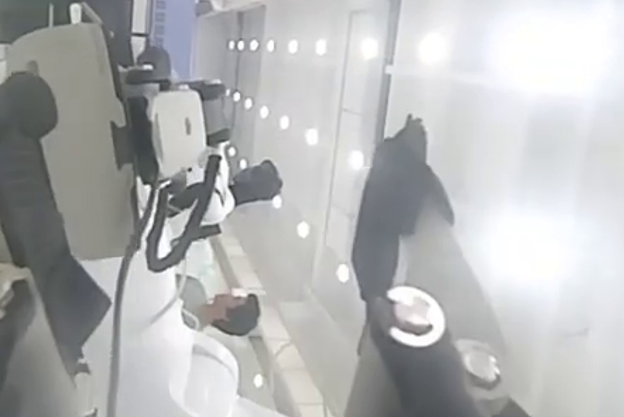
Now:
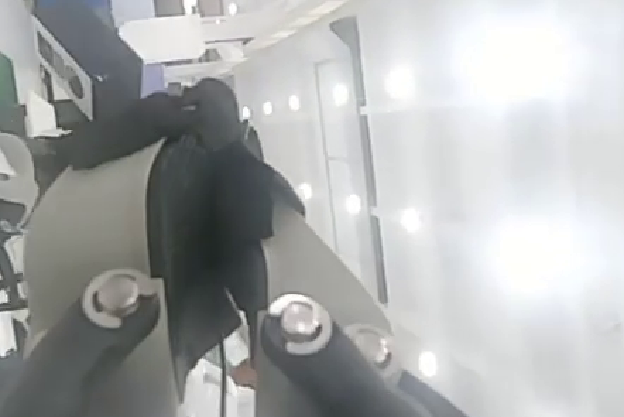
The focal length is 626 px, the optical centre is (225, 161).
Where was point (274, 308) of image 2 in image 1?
moved
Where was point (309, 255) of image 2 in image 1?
moved
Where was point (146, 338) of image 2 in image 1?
moved
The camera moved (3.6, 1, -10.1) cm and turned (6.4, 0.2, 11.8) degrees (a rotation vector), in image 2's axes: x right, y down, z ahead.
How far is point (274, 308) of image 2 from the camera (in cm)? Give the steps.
Match in image 1: it moved, so can't triangulate
Depth ≈ 9.4 cm
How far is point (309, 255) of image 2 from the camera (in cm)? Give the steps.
Match in image 1: it moved, so can't triangulate
Depth ≈ 11.3 cm
